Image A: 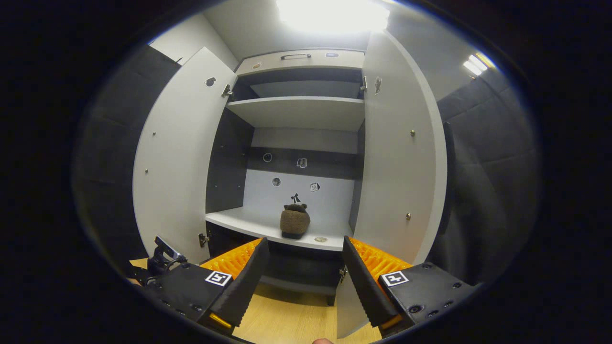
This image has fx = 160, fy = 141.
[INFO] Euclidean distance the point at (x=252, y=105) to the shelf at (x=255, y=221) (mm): 449
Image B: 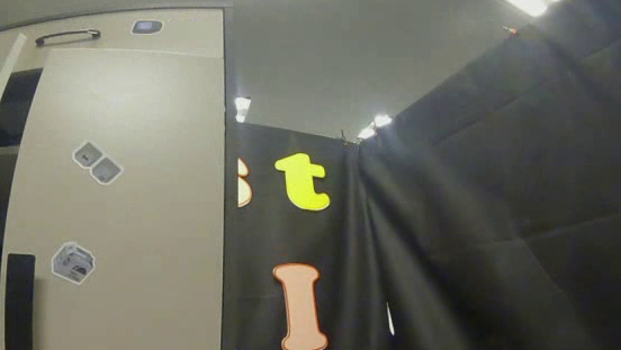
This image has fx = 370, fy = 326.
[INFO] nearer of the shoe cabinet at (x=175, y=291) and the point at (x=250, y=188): shoe cabinet at (x=175, y=291)
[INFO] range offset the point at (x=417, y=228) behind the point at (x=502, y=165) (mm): 251
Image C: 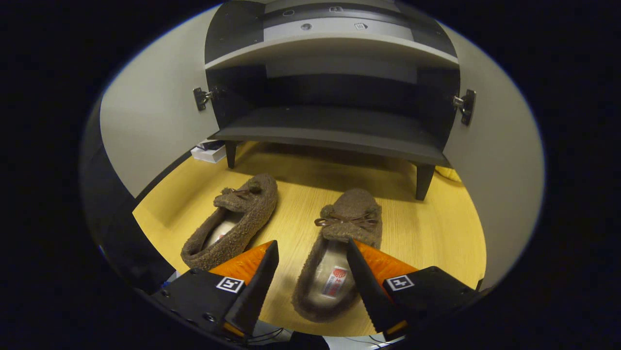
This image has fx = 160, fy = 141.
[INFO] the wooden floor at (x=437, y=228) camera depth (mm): 209
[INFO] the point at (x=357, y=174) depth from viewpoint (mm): 342
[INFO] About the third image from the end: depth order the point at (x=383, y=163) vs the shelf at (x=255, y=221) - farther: shelf at (x=255, y=221)
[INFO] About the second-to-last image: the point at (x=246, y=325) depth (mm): 960
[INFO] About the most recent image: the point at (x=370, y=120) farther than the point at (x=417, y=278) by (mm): 243
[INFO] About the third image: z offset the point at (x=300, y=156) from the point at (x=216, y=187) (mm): 83
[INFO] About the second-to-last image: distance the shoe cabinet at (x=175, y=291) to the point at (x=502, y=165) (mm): 851
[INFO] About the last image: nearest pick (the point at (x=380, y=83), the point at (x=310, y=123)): point at (x=310, y=123)
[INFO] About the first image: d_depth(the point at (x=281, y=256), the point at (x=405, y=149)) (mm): 395
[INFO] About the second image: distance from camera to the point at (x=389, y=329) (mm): 1101
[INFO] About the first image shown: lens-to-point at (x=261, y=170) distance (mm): 675
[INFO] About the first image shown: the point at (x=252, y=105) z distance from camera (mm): 450
